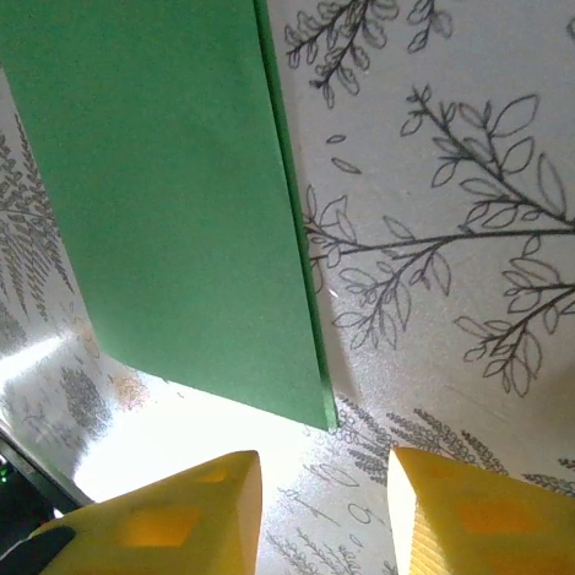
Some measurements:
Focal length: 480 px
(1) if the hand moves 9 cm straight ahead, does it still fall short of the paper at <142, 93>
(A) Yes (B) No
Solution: (B) No
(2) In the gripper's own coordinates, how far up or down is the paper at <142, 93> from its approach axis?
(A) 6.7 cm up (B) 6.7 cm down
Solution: (A) 6.7 cm up
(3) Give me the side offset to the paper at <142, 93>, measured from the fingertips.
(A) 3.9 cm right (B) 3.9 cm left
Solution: (B) 3.9 cm left
